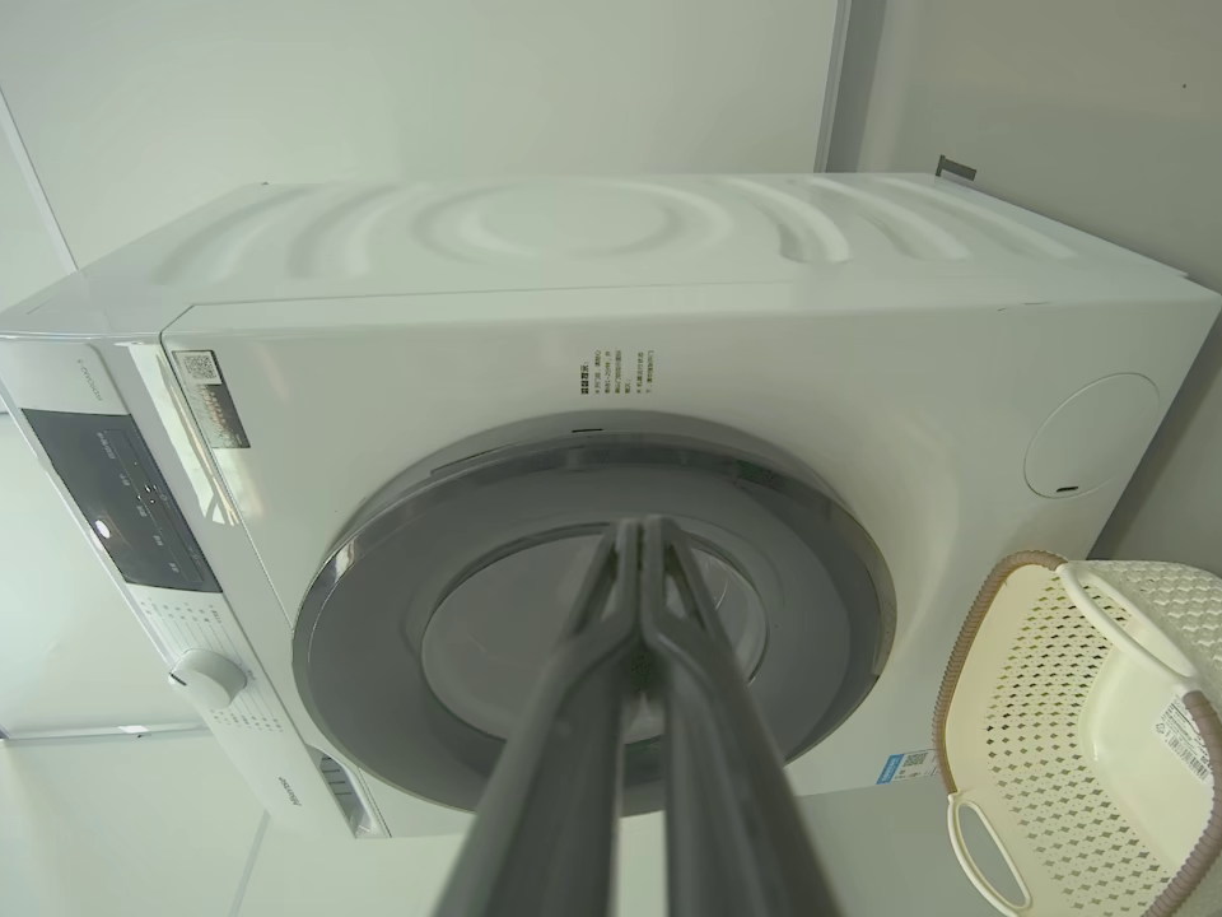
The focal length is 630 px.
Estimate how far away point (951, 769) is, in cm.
57.0
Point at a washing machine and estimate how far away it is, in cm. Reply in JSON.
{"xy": [359, 390], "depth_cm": 36.4}
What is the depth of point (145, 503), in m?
0.39
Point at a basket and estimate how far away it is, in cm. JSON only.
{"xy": [1151, 727], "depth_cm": 50.4}
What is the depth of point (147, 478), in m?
0.38
